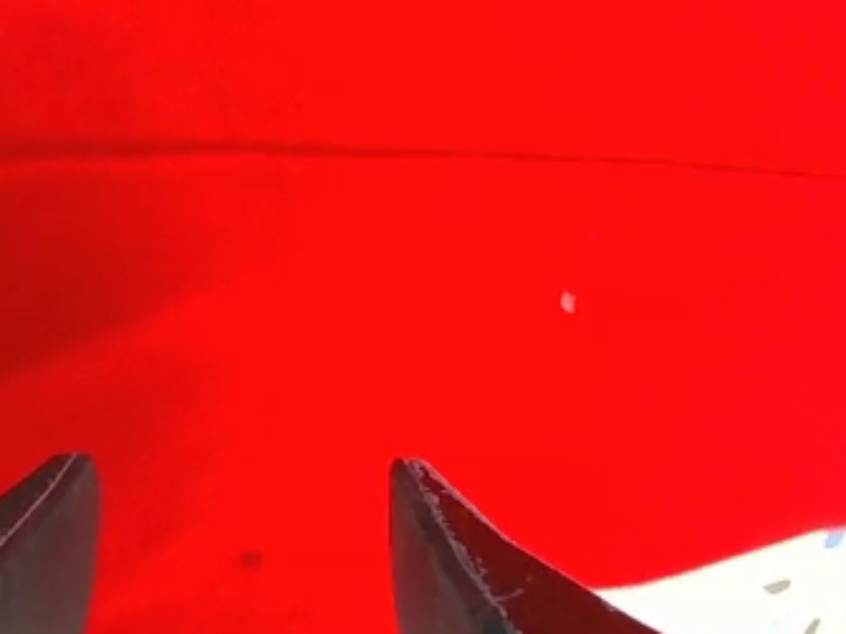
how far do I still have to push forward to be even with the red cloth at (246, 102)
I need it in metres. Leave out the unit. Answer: 0.073
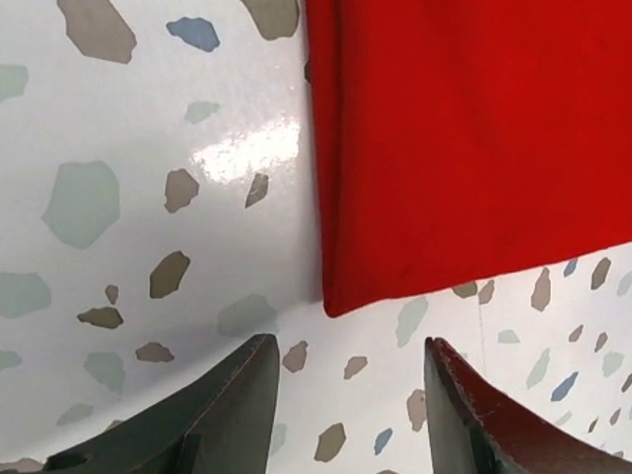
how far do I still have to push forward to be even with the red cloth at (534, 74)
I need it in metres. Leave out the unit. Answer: 0.086
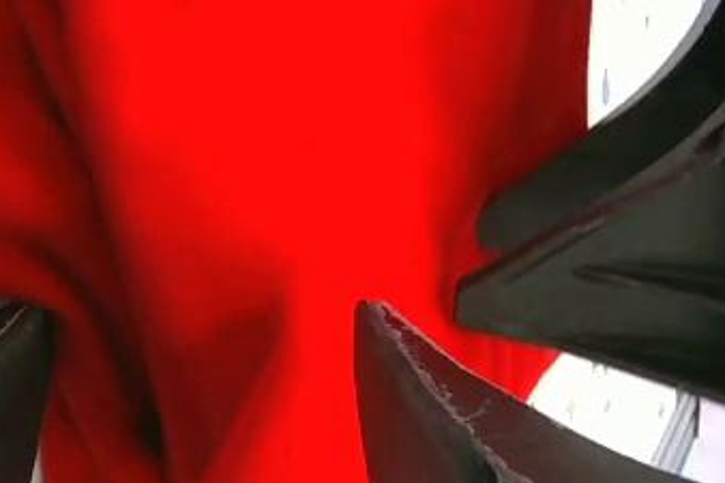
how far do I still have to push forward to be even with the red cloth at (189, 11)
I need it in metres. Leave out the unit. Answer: 0.028
